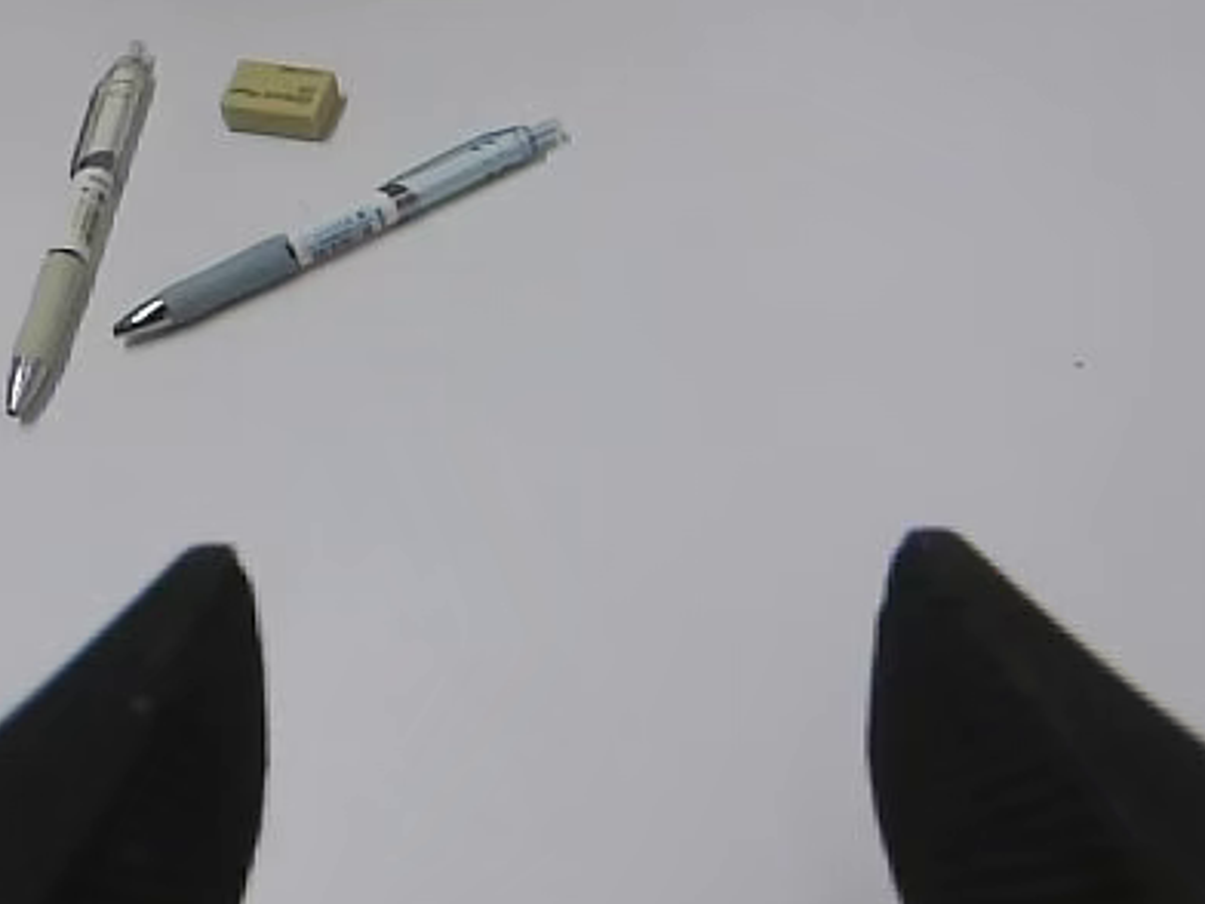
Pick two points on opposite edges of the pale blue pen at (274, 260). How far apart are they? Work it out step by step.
Actual size: about 14.4 cm
Edges: (116, 337), (557, 124)
Size in the image = sqrt((557 - 116)^2 + (337 - 124)^2) = 490 px
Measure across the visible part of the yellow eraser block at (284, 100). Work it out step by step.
Actual size: about 3.5 cm
Edges: (226, 93), (339, 107)
Size in the image = sqrt((339 - 226)^2 + (107 - 93)^2) = 114 px
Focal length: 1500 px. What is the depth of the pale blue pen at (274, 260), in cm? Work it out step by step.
Distance = focal length * actual size / size in the image = 1500 * 14.4 / 490 = 44.1 cm
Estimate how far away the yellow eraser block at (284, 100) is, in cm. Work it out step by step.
Distance = focal length * actual size / size in the image = 1500 * 3.5 / 114 = 46.1 cm
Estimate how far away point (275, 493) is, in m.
0.388
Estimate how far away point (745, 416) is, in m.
0.395
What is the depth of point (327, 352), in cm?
41.6
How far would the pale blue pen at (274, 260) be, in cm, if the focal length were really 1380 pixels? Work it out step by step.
Distance = focal length * actual size / size in the image = 1380 * 14.4 / 490 = 40.6 cm
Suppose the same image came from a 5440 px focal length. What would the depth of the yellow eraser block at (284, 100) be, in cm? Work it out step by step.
Distance = focal length * actual size / size in the image = 5440 * 3.5 / 114 = 167.0 cm
